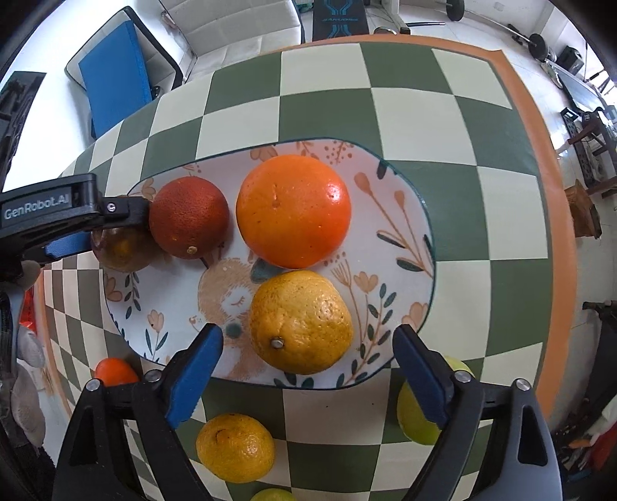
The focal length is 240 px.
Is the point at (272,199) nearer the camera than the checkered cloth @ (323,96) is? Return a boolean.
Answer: True
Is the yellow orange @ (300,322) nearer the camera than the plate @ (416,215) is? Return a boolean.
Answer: True
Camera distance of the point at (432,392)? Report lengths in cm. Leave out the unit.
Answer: 6.8
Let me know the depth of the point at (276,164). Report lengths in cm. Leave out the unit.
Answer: 11.3
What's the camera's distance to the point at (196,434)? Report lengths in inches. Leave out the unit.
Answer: 6.9
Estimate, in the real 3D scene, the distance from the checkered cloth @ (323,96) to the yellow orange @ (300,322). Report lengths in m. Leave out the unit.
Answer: 0.177
